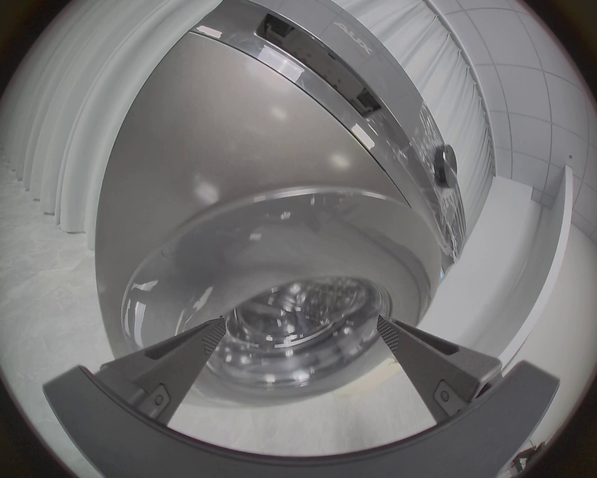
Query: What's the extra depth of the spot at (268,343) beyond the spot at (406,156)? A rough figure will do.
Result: 0.21 metres
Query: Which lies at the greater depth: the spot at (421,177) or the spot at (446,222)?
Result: the spot at (446,222)
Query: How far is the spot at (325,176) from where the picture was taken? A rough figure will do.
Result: 0.13 metres
